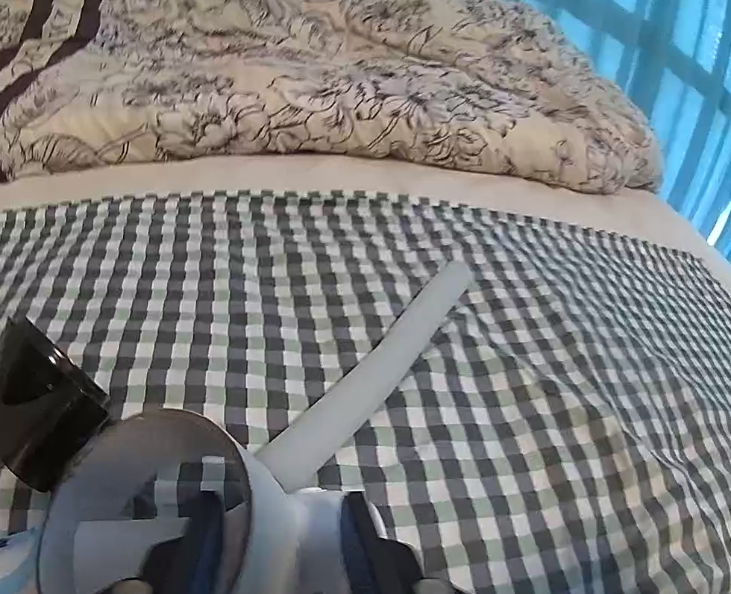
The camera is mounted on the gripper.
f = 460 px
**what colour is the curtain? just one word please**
blue

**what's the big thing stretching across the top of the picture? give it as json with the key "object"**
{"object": "floral quilt"}

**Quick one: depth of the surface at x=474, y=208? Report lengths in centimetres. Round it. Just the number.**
40

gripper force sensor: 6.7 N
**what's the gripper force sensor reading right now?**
6.7 N

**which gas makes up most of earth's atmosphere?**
nitrogen

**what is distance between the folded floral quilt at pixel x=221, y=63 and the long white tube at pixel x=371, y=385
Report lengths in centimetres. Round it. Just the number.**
45

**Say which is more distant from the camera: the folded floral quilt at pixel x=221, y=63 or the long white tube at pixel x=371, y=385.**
folded floral quilt

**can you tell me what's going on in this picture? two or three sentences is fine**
the camera is looking down at a bed covered with a checkered cloth, with a bulky floral quilt across the far side and a curtain at the upper right. a long pale strip or tube lies on the cloth, and there's a shiny black object at the left. a round, whitish, open-ended object sits near the dark gripper fingers at the bottom.

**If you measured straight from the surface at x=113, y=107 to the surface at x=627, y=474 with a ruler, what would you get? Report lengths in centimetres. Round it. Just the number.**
51

